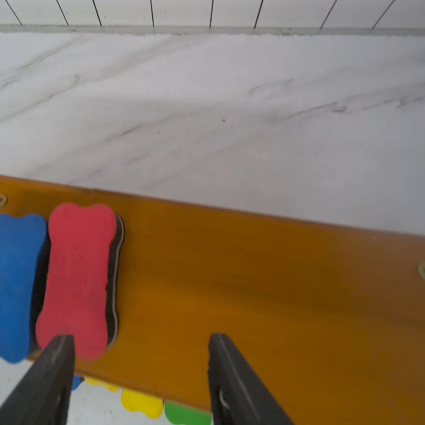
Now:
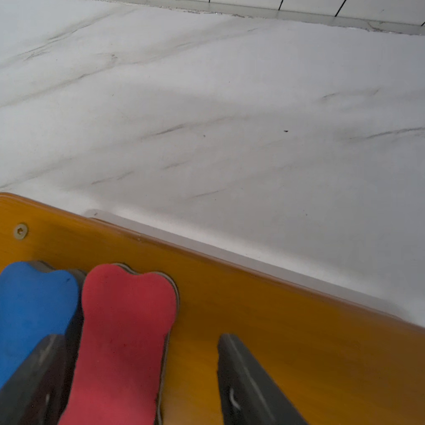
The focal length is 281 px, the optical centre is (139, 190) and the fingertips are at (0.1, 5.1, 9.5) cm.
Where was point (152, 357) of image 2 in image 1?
[102, 260]
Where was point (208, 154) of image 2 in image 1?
[162, 147]
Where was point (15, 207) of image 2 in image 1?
out of view
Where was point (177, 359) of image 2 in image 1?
[126, 272]
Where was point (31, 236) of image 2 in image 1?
[10, 203]
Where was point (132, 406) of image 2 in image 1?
[90, 298]
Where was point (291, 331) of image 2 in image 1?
[211, 236]
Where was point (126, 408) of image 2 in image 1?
[86, 301]
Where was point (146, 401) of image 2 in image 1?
[100, 292]
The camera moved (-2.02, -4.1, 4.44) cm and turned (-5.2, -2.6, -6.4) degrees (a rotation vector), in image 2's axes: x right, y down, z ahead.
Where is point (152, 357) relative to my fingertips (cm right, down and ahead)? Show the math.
Match in image 1: (102, 260)
Lens distortion: small
Without the rotation = (102, 260) rotated by (5.2, 2.6, 6.4) degrees = (109, 229)
Disparity in y = 229 − 357 = -128 px
Pixels from centre = 229 − 190 = 39 px
Depth = (focal length × move down − pixels from centre × move ahead) / disparity = (281 × (-4.1) − 39 × 4.44) / (-128) = (-1152.1 − 173.16) / (-128) = -1325.26 / (-128) = 10.4 cm
Right of the camera ≈ 0.5 cm
Down from the camera ≈ 5.8 cm
From the fingertips = (right, down, depth) − fingertips = (0.5, 5.8, 10.4) − (0.1, 5.1, 9.5) = (0.4, 0.7, 0.9) cm
Between the fingers? yes
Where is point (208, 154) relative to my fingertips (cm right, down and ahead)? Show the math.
Match in image 1: (162, 147)
Lens distortion: small
Without the rotation = (162, 147) rotated by (5.2, 2.6, 6.4) degrees = (182, 124)
Disparity in y = 124 − 154 = -30 px
Pixels from centre = 124 − 190 = -66 px
Depth = (focal length × move down − pixels from centre × move ahead) / disparity = (281 × (-4.1) − (-66) × 4.44) / (-30) = (-1152.1 − (-293.04)) / (-30) = -859.06 / (-30) = 28.6 cm
Right of the camera ≈ 7.0 cm
Down from the camera ≈ -3.4 cm
From the fingertips = (right, down, depth) − fingertips = (7.0, -3.4, 28.6) − (0.1, 5.1, 9.5) = (6.9, -8.5, 19.1) cm
Between the fingers? no
